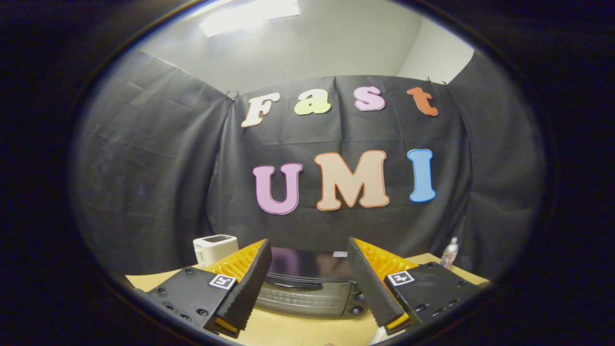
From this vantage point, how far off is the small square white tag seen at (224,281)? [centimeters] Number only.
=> 5.9
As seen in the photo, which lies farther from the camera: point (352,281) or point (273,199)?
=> point (273,199)
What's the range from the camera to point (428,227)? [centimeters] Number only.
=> 63.1
